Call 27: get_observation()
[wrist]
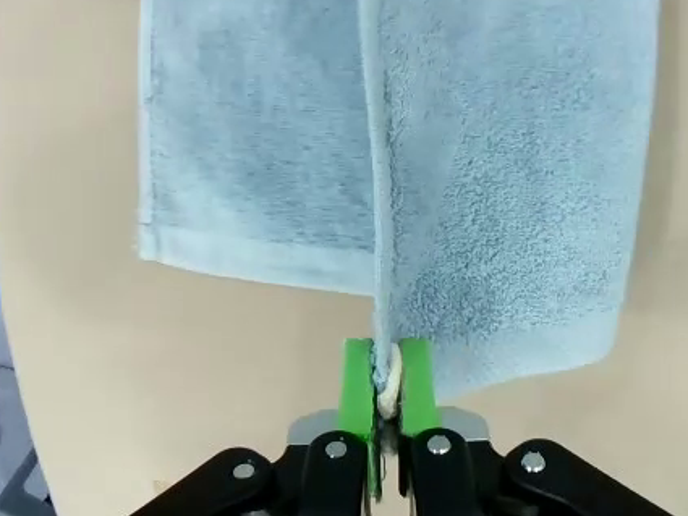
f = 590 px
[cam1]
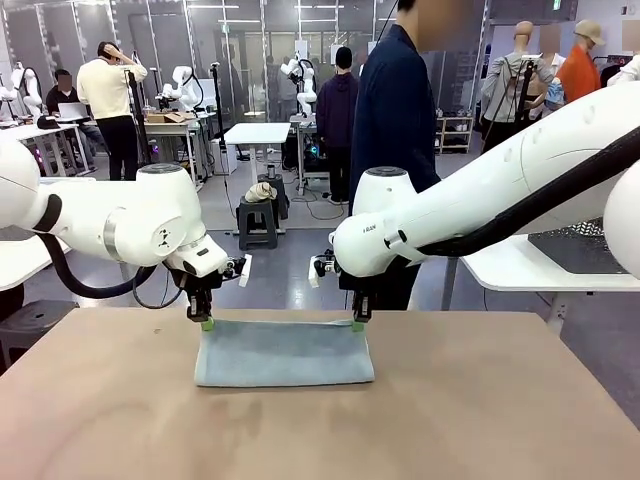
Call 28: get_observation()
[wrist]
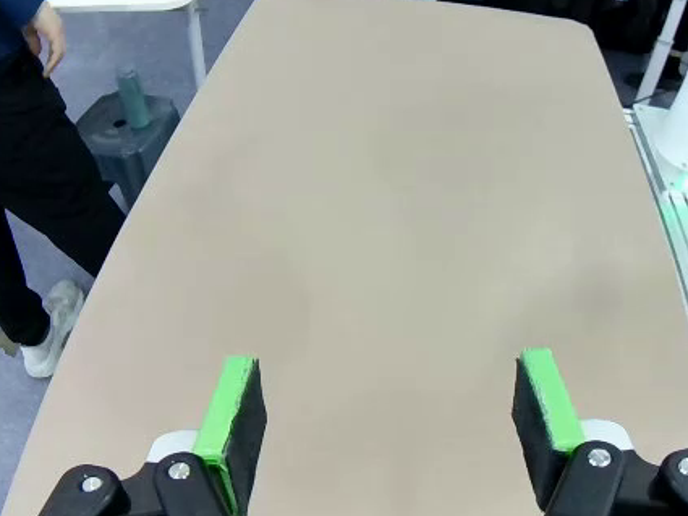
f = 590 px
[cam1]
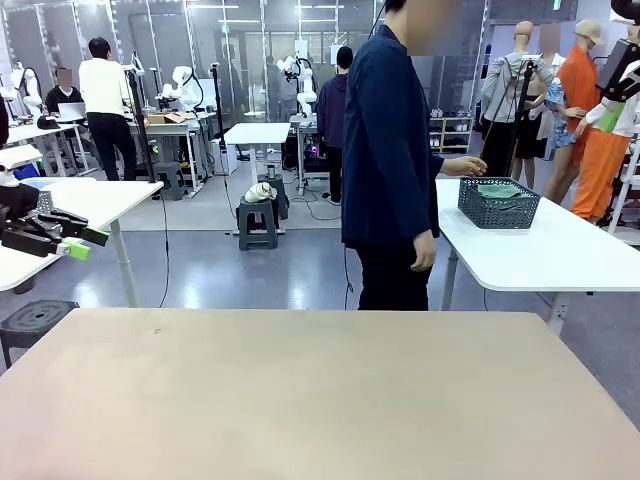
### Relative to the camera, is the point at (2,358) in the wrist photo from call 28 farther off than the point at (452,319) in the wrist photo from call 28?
yep

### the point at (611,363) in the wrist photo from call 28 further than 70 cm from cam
nope

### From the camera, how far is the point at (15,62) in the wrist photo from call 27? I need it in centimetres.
24.7

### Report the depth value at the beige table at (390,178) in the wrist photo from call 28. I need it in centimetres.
65.6

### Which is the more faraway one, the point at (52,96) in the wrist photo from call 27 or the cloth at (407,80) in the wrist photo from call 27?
point at (52,96) in the wrist photo from call 27

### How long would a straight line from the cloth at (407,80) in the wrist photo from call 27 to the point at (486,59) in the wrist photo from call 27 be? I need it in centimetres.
2.9

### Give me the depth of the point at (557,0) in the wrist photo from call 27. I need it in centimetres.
18.3

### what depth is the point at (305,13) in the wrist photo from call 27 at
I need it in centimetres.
21.2

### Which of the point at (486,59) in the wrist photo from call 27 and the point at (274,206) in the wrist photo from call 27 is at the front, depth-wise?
point at (486,59) in the wrist photo from call 27

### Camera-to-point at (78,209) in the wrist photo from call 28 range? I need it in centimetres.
105.8

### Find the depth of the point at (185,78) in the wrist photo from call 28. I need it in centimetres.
236.3

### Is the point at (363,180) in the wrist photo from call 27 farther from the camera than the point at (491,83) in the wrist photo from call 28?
nope

